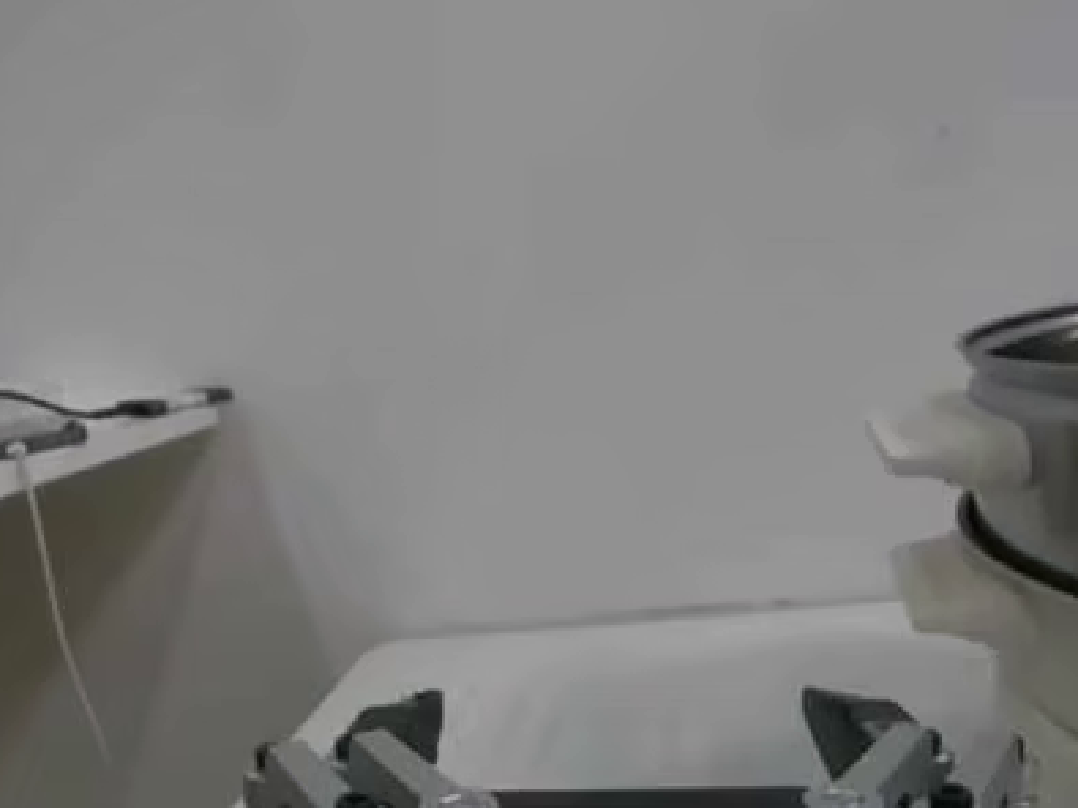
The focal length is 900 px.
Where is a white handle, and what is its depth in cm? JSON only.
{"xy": [948, 443], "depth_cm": 31.2}
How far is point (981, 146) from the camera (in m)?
0.590
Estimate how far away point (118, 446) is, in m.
0.594
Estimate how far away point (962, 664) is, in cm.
55.2
